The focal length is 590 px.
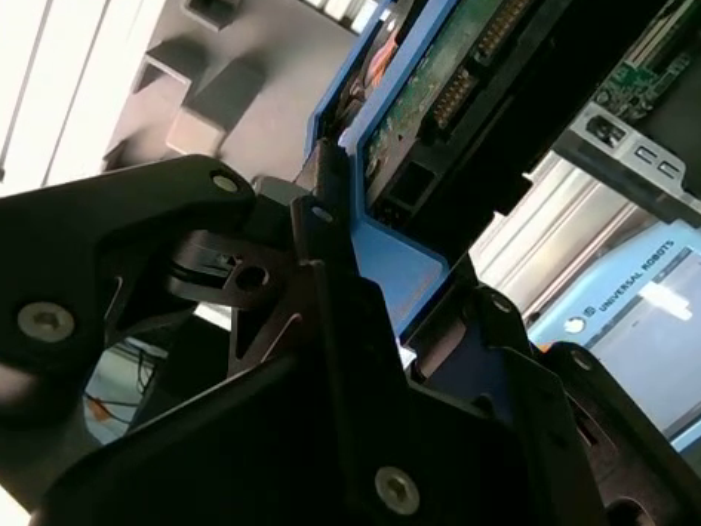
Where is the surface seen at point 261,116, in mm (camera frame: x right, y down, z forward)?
(-70, -116, 459)

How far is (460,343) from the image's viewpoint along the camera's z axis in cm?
12.7

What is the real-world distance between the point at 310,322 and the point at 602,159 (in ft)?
0.918

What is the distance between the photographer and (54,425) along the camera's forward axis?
0.230 feet

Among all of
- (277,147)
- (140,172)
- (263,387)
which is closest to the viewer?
(263,387)

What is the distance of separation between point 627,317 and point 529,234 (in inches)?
4.32

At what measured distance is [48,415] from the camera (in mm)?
69

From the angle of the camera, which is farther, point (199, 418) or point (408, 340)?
point (408, 340)

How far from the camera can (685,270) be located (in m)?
0.482

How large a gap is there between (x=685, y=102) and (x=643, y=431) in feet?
1.178

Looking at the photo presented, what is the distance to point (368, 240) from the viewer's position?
0.431 feet

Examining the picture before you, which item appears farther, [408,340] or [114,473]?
[408,340]

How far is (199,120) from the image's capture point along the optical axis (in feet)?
1.054

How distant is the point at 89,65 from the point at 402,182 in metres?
0.411

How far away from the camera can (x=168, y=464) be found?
6.4 centimetres

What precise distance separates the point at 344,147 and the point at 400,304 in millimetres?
52

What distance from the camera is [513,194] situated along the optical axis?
13.3 centimetres

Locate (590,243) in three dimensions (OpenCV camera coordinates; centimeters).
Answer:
(20.7, -1.7, 51.1)

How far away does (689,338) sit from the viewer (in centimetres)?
52.4

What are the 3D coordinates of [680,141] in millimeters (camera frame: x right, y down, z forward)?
(209, -77, 372)

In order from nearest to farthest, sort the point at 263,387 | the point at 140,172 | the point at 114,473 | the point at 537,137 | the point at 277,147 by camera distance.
the point at 114,473
the point at 263,387
the point at 140,172
the point at 537,137
the point at 277,147

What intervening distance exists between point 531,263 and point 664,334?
132 mm
